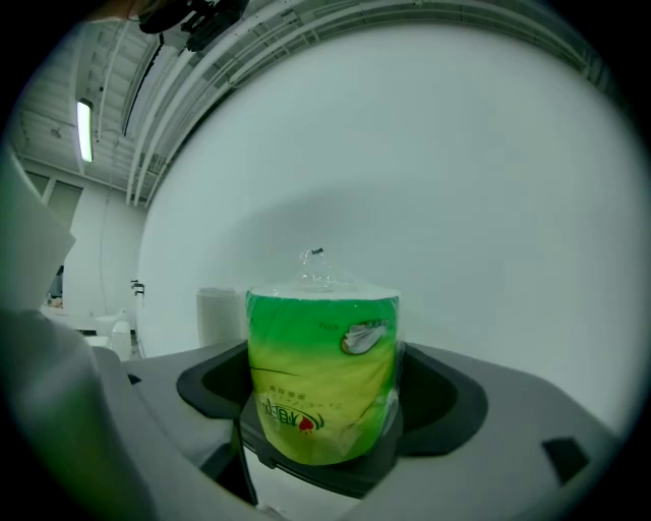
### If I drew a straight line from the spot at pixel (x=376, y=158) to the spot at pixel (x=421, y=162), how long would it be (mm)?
52

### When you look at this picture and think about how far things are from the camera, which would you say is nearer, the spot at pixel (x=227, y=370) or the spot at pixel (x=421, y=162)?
spot at pixel (x=227, y=370)

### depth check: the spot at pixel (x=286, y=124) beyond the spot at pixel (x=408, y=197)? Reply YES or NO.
YES

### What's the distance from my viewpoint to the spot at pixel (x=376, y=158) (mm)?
158

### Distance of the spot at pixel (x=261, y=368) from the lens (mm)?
67

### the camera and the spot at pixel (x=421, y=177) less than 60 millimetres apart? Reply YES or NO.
NO

